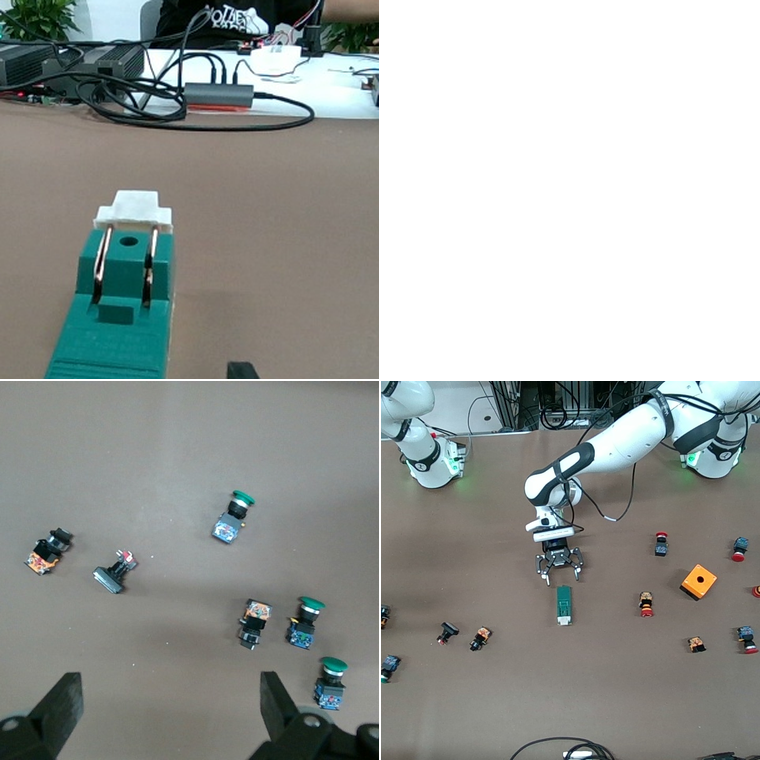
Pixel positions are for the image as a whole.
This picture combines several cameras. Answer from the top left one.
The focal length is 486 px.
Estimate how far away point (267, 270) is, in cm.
29.5
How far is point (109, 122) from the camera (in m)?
0.593
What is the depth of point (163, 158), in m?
0.476
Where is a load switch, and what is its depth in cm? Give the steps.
Pixel: (106, 364)
Endpoints: (60, 333), (169, 341)
Size in the image = √((169 − 60)² + (341 − 333)²) = 109 px
True size ≈ 4.4 cm
Depth = focal length × true size ÷ size in the image = 486 × 4.4 ÷ 109 = 19.6 cm
